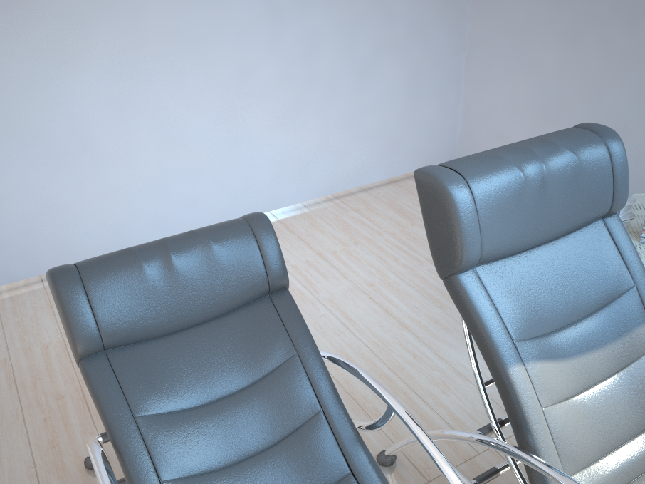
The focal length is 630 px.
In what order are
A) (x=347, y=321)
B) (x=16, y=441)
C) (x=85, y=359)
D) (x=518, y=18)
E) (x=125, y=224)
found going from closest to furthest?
(x=85, y=359), (x=16, y=441), (x=347, y=321), (x=125, y=224), (x=518, y=18)

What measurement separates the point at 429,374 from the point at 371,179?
6.78 ft

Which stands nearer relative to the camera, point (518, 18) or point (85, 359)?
point (85, 359)

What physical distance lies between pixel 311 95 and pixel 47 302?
2.02m

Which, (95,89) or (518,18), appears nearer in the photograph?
(95,89)

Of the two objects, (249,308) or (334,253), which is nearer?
(249,308)

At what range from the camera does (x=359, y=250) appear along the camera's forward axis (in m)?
3.88

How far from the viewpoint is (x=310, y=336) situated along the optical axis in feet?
6.89

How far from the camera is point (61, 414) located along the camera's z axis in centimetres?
274

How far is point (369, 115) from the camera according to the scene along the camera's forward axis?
439 cm

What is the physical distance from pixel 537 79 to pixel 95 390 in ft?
11.1

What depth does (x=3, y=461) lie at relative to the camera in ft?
8.28

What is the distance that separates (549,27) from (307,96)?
1.57 m

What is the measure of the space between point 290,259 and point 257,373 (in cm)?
182

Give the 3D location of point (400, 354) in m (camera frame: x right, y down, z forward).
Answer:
(0.37, 0.53, 3.01)

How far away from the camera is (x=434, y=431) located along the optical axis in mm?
2061

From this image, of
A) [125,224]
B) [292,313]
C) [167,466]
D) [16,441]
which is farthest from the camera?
[125,224]

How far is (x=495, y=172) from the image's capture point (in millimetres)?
1786

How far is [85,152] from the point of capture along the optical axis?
352cm

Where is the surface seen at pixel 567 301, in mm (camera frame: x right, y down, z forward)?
(755, 184, 1936)

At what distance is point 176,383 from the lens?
6.38 ft

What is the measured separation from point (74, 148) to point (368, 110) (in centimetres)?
195

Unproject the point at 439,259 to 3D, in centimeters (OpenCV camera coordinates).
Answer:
(34, 5, 182)
